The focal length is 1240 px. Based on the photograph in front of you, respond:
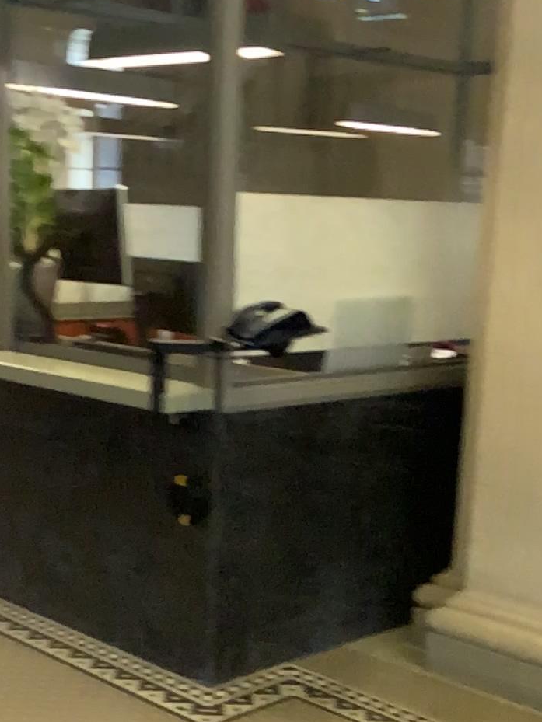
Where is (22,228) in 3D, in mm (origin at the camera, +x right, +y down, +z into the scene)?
(-981, -524, 4930)

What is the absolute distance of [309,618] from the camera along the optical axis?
4.29 metres

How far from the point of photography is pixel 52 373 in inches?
162

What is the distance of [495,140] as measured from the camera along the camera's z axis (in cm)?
404

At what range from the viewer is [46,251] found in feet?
16.1

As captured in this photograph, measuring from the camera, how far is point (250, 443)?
4008 millimetres

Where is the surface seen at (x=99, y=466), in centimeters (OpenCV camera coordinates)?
(-60, 37, 428)

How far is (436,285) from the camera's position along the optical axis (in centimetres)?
468

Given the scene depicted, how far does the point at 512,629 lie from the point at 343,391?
3.22ft

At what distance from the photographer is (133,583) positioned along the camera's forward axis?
4190 millimetres

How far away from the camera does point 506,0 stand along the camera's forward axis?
3981mm

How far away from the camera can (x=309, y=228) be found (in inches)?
163

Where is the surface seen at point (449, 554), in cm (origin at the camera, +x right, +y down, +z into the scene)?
(68, 74, 470)
